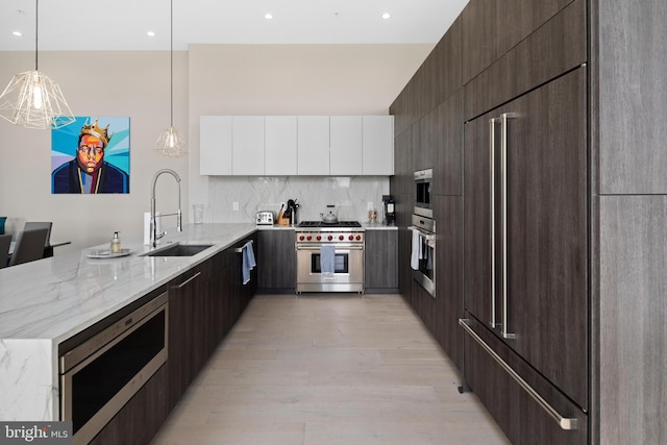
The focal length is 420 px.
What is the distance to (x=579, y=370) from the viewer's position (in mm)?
1392

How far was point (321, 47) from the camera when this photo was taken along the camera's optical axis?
18.5ft

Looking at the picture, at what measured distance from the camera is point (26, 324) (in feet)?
4.22

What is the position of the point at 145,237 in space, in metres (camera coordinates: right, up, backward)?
(-1.41, -0.11, -3.13)

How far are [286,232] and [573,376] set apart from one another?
13.0 feet

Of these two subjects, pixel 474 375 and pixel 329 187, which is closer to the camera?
pixel 474 375

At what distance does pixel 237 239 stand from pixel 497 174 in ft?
8.11

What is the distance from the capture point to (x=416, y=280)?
4.07m

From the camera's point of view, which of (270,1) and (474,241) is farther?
(270,1)

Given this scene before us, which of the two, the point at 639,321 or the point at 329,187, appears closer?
the point at 639,321

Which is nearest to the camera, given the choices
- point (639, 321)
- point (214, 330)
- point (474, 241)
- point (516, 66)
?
point (639, 321)

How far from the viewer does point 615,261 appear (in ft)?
4.34

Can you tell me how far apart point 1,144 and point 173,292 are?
5557 mm

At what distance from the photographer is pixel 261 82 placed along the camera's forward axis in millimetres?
5652

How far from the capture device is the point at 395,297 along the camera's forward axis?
502cm

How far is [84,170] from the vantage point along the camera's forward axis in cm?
593

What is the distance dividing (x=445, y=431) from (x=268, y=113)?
15.0 feet

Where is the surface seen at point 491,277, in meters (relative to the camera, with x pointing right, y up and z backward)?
(0.80, -0.28, -2.12)

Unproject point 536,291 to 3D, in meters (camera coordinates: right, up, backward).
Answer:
(0.82, -0.28, -1.68)

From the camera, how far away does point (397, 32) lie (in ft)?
17.3

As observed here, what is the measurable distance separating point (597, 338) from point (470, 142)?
4.61ft

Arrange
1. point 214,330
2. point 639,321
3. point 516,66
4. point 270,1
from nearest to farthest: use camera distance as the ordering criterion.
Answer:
1. point 639,321
2. point 516,66
3. point 214,330
4. point 270,1

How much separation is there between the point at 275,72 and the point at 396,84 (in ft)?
5.41
